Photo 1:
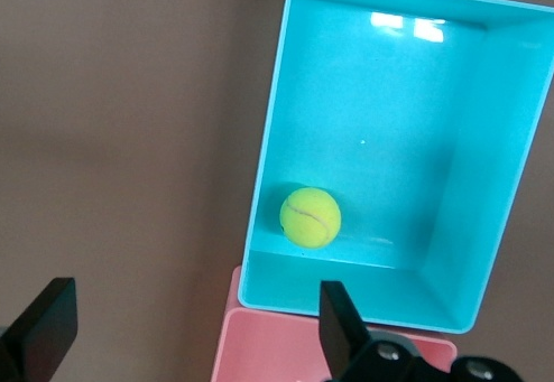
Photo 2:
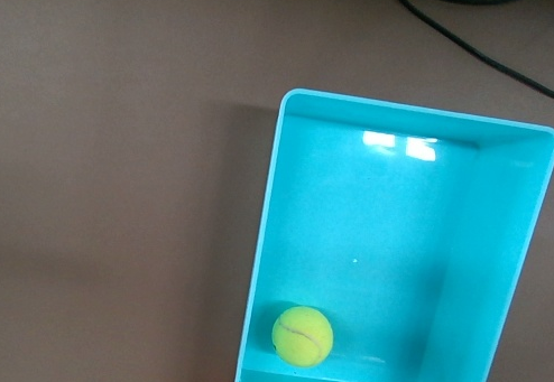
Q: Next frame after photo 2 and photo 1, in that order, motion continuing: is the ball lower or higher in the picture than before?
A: higher
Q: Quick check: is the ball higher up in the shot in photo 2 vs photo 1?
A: no
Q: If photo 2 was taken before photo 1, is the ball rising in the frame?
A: yes
